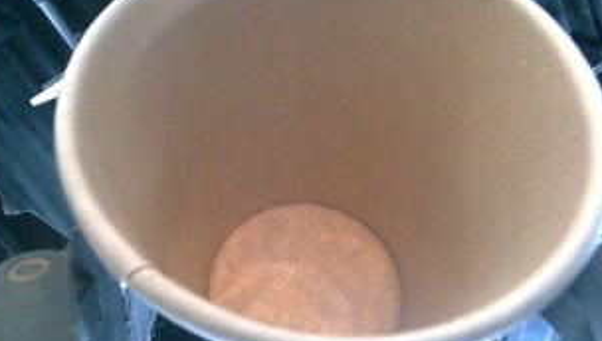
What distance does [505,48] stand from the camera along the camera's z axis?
0.09 m

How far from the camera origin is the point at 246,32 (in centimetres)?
10.3

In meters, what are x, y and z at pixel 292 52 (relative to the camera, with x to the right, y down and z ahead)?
(-0.003, -0.032, 0.115)

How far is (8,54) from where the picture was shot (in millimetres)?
1824

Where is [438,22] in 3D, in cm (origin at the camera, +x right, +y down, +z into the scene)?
(3.0, -3.2, 9.4)

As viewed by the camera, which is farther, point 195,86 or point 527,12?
point 195,86

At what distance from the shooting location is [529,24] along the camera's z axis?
0.08 meters

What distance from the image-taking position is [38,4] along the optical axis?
1650 mm

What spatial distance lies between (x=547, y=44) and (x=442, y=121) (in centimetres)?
3.2

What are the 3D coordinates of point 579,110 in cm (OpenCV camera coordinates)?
(4.4, -1.0, 7.2)

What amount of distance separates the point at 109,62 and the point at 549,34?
78mm

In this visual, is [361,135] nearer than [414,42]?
No

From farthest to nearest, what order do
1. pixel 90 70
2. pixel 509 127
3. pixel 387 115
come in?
1. pixel 387 115
2. pixel 509 127
3. pixel 90 70

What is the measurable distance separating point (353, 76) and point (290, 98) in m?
0.02

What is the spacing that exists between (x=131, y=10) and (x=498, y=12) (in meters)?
0.07

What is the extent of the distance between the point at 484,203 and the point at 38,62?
7.379ft

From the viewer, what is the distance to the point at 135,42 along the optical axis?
8.0 centimetres

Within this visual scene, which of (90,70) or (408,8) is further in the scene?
(408,8)

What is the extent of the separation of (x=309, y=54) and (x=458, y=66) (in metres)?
0.04

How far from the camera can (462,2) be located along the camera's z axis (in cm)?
8.9

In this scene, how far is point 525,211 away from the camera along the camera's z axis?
0.271ft

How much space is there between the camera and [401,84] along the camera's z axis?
113mm

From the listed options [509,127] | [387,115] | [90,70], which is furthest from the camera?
[387,115]
